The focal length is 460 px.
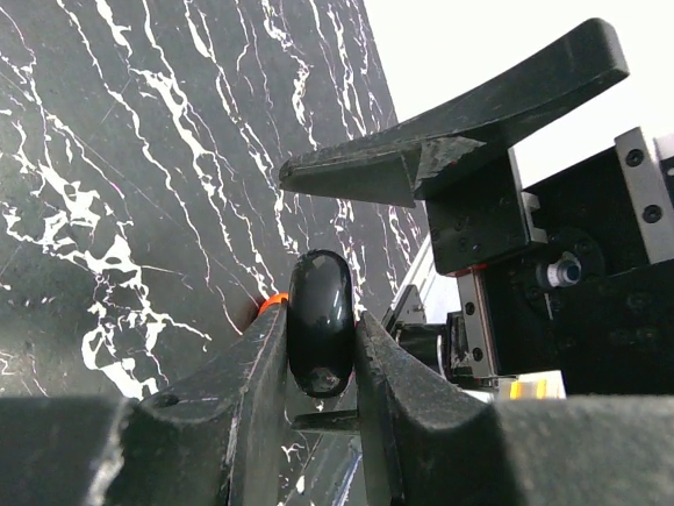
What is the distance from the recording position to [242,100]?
365mm

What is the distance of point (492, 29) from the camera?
1.934 feet

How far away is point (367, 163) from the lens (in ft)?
0.562

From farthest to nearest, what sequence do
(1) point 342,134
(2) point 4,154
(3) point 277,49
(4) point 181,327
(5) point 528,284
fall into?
1. (1) point 342,134
2. (3) point 277,49
3. (4) point 181,327
4. (2) point 4,154
5. (5) point 528,284

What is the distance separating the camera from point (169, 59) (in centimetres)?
30.3

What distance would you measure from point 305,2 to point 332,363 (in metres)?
0.440

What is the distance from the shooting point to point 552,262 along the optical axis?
182 millimetres

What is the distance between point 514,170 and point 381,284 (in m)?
0.382

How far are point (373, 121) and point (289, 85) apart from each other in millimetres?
183

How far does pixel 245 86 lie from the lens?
371mm

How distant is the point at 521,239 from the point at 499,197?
2.1 centimetres

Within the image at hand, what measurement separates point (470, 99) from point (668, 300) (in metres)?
0.090

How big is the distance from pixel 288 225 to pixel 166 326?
0.507ft

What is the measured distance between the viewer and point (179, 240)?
29.7 cm

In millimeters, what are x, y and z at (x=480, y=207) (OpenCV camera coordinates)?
(60, -19, 194)

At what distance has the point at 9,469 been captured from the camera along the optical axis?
0.109 feet

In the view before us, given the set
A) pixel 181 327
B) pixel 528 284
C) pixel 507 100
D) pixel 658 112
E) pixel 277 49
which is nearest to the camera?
pixel 507 100

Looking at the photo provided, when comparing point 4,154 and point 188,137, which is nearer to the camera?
point 4,154

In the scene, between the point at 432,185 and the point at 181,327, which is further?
the point at 181,327

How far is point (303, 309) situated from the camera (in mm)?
137

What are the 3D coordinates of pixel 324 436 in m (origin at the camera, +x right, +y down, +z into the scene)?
(-0.011, 0.171, 0.421)

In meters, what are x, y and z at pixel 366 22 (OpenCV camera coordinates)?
(0.039, -0.302, 0.598)

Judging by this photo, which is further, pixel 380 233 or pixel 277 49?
pixel 380 233
